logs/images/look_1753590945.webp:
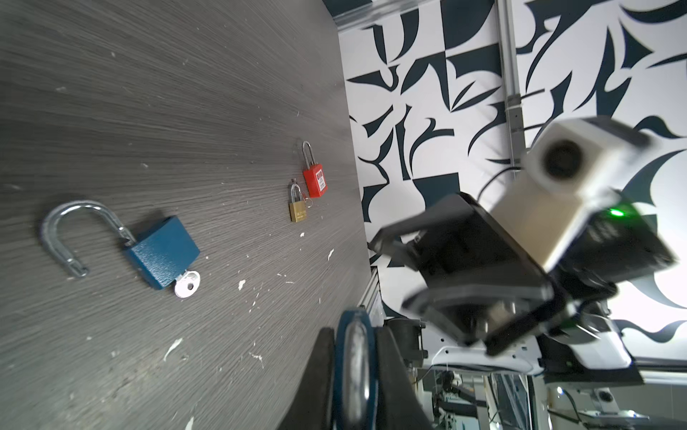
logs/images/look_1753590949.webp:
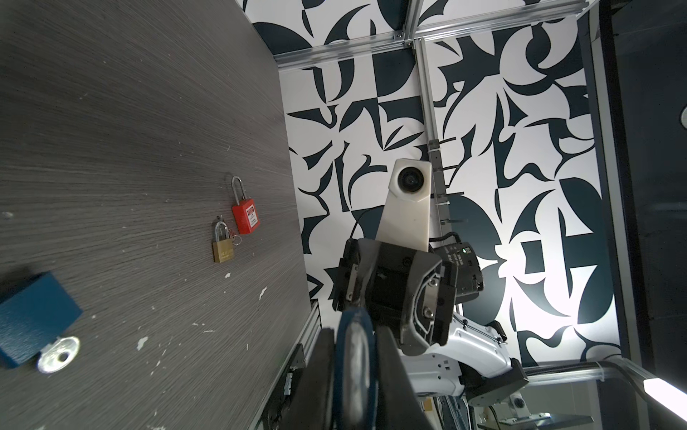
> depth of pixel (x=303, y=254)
72.9 centimeters
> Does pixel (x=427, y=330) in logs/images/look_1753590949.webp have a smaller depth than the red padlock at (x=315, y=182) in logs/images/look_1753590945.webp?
Yes
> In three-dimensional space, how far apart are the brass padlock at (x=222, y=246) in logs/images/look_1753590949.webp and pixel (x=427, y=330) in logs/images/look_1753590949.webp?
28.4 centimeters
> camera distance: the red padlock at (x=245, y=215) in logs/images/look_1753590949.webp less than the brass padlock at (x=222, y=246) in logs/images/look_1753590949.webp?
No
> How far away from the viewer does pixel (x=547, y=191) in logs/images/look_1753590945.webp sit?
14.7 centimeters
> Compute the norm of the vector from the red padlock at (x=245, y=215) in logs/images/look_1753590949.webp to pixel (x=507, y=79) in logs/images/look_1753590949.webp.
83.7 centimeters
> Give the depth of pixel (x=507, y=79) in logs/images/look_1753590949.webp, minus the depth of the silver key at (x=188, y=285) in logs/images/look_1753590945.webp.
55.6 centimeters
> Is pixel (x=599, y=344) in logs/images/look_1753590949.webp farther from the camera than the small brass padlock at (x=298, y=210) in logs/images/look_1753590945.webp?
Yes
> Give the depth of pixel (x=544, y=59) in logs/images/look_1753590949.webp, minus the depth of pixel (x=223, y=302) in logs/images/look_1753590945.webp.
51.0 centimeters
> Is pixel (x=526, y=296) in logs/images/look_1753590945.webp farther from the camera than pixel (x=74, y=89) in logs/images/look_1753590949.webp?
No
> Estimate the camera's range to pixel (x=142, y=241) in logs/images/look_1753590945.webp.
15.6 centimeters
